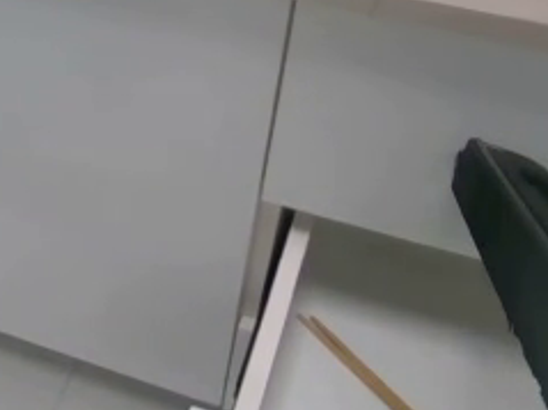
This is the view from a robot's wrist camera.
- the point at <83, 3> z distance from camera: 52.4 cm
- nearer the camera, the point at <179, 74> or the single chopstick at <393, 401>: the point at <179, 74>
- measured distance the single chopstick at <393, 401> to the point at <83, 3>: 45.5 cm
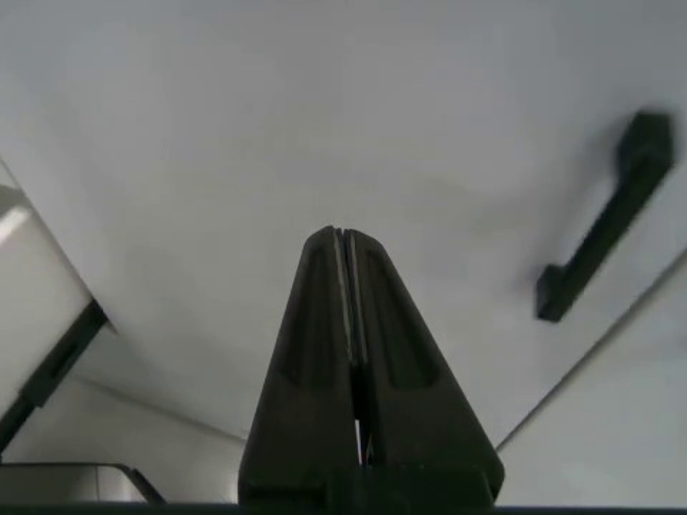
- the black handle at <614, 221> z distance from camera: 16.3 cm
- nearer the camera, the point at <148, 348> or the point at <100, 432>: the point at <148, 348>
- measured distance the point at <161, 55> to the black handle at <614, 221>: 19.0 cm
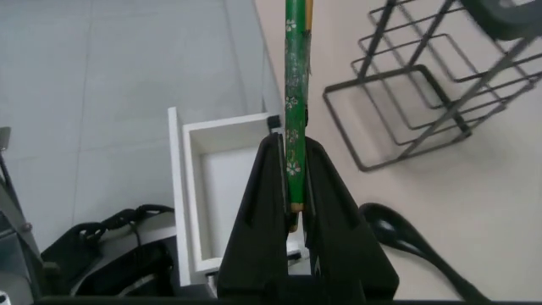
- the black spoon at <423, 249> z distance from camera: 27.5 cm
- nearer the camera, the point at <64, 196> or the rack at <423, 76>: the rack at <423, 76>
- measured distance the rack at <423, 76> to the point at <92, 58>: 153.7 cm
